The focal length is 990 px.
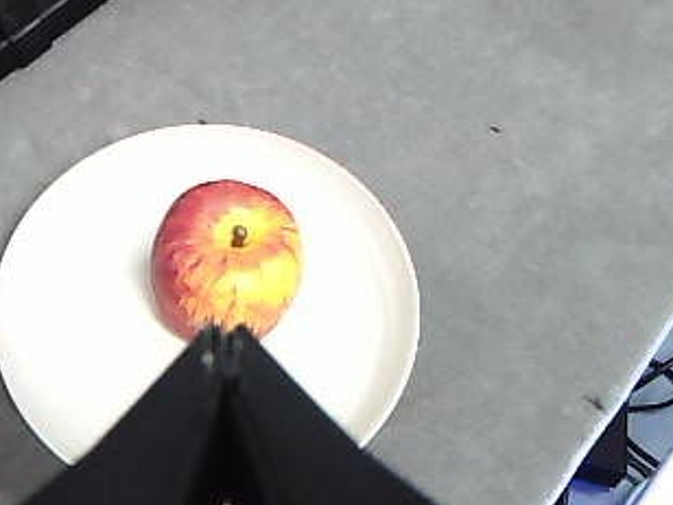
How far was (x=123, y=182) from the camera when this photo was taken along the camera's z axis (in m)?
0.52

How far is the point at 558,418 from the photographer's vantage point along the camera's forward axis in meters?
0.49

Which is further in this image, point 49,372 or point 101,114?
point 101,114

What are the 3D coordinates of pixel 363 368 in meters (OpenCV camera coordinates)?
(0.013, 0.055, 0.486)

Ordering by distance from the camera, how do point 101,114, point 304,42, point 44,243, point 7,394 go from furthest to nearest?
point 304,42 > point 101,114 > point 44,243 > point 7,394

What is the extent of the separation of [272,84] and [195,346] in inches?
18.44

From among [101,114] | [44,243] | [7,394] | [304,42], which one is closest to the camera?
[7,394]

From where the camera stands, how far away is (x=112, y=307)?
48.8cm

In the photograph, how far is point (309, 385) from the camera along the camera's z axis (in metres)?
0.48

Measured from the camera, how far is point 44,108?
55.1 centimetres

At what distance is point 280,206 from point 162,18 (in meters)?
0.17

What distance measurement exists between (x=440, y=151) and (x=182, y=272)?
0.18m

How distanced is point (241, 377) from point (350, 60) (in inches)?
19.54

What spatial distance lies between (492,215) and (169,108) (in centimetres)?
19.0

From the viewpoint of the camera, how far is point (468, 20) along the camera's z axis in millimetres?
617

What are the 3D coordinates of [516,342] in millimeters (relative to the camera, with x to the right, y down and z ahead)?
(88, 43, 510)

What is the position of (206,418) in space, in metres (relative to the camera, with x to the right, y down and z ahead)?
(-0.014, 0.017, 0.105)

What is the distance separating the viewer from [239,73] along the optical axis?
1.900 feet

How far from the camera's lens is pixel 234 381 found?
0.11 m

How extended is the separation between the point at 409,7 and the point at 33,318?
0.30 meters

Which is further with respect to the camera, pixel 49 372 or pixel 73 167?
pixel 73 167

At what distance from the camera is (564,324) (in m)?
0.52

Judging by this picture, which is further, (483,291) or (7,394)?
(483,291)
